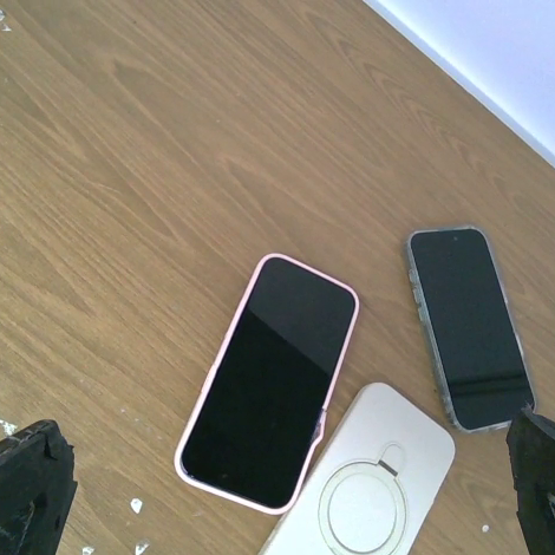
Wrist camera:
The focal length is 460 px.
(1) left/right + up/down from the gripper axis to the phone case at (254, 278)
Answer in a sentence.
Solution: Move the gripper 0.023 m left and 0.057 m down.
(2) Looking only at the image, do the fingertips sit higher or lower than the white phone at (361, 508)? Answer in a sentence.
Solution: The fingertips are higher in the image.
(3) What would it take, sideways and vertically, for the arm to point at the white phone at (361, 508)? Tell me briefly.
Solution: Roughly 0.043 m right and 0.169 m down.
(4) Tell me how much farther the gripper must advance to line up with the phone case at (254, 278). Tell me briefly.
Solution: 0.200 m ahead.
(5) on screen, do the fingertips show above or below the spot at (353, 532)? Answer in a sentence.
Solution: The fingertips appear above the spot at (353, 532) in the image.
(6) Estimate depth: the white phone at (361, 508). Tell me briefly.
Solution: Around 0.274 m.
